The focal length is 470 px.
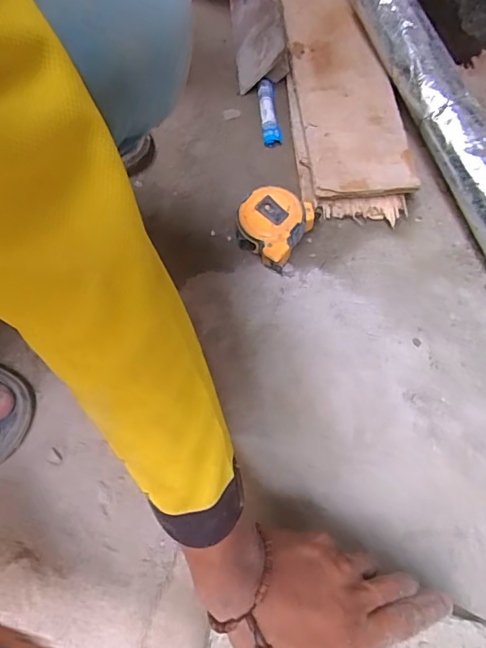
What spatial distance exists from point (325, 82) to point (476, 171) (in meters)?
0.212

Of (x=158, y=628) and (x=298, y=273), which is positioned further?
(x=298, y=273)

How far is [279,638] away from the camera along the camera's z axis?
1.033 feet

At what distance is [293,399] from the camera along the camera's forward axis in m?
0.484

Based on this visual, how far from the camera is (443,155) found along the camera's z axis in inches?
20.77

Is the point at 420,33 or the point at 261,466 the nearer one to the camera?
the point at 261,466

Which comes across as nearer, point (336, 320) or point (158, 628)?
point (158, 628)

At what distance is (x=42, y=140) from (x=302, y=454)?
39.3 cm

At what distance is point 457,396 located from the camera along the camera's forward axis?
1.626 ft

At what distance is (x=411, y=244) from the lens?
0.549 meters

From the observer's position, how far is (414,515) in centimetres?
46.4

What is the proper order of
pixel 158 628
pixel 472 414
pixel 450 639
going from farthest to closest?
pixel 472 414 > pixel 158 628 > pixel 450 639

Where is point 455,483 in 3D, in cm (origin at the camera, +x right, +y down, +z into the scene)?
(20.1, 14.9, 47.2)

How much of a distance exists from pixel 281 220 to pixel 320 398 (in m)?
0.191

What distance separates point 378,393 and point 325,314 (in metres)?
0.096

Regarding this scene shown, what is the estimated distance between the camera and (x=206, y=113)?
0.574 meters

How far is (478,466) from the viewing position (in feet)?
1.565

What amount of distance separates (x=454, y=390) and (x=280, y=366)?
0.588ft

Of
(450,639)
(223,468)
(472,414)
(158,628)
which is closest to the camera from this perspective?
(223,468)

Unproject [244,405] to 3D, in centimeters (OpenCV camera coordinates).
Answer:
(0.1, 7.9, 48.0)

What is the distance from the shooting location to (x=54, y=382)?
0.477 m

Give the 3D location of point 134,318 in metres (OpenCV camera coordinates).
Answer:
(-0.045, -0.003, 0.192)

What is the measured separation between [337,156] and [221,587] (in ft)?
1.455
